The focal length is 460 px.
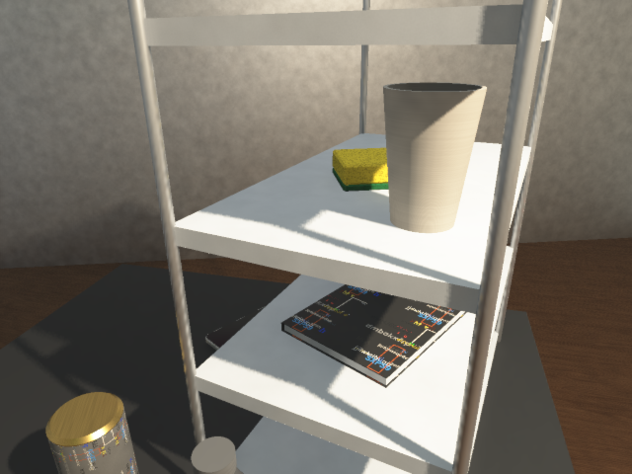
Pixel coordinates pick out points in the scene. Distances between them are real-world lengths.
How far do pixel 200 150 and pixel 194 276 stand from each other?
6.716ft

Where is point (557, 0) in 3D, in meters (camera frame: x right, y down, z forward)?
(0.281, -0.275, 0.532)

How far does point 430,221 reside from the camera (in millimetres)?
333

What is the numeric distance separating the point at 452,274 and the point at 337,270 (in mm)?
73

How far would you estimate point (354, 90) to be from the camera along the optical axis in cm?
277.5

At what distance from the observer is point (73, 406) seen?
436mm

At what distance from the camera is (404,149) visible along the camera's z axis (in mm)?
316

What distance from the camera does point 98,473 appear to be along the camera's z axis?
417 mm

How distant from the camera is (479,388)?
0.923 ft

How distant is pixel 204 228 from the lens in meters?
0.351

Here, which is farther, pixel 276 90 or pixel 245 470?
pixel 276 90

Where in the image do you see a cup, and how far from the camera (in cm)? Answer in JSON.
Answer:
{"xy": [429, 150], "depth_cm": 30.8}

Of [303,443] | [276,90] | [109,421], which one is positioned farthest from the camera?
[276,90]

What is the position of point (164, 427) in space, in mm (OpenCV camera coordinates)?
(-188, 236, 569)

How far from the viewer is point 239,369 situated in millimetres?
421

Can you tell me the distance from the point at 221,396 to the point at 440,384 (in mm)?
194

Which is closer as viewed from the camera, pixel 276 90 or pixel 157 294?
pixel 157 294

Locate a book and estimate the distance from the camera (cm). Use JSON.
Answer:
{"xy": [371, 330], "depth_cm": 45.7}

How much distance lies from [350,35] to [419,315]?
1.040ft
